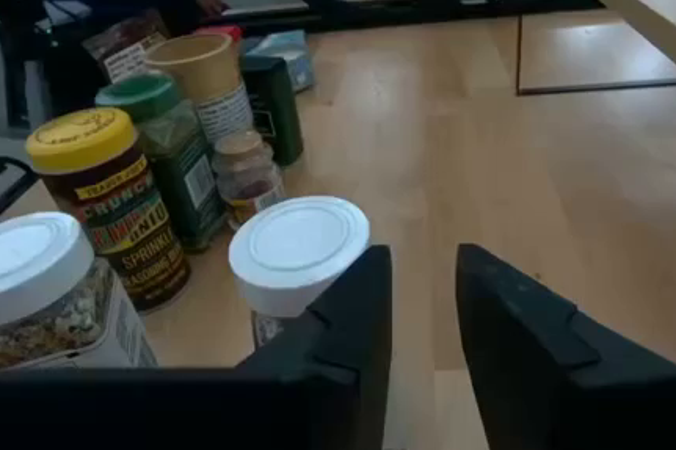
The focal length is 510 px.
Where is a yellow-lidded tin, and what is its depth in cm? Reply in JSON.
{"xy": [87, 157], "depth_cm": 24.5}
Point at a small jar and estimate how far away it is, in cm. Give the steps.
Location: (251, 187)
Edges: (218, 186), (276, 168)
Size in the image = sqrt((276 - 218)^2 + (186 - 168)^2) = 61 px
True size: about 4.0 cm
Distance = focal length * true size / size in the image = 510 * 4.0 / 61 = 33.4 cm
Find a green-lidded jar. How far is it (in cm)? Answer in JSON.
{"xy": [146, 94], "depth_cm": 28.8}
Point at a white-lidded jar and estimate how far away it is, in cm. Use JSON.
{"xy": [24, 287], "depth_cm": 16.4}
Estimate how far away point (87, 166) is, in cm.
24.6
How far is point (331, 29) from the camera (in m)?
0.73
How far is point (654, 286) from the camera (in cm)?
27.7
